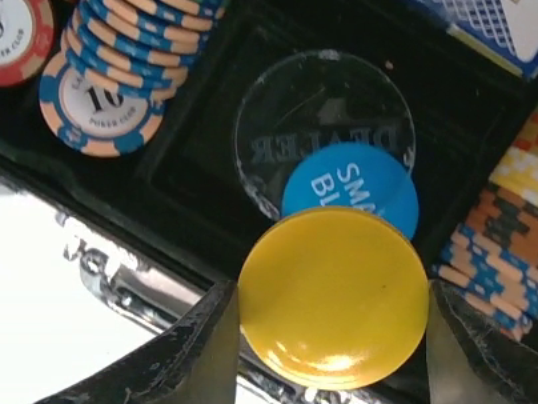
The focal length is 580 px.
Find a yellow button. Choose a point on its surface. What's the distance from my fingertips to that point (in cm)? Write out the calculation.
Where the fingertips would meet: pixel (336, 292), depth ≈ 14.9 cm
Yellow button: pixel (332, 274), depth ≈ 14.3 cm
Forward = object depth - fingertip depth = 14.3 - 14.9 = -0.6 cm
Right of the fingertips ≈ -0.1 cm
Down from the fingertips ≈ -0.5 cm
Straight-line distance = sqrt(forward^2 + right^2 + down^2) = sqrt((-0.6)^2 + (-0.1)^2 + (-0.5)^2) = 0.8 cm
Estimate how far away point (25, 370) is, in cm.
23.3
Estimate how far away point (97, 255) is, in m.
0.193
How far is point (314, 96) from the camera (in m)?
0.195
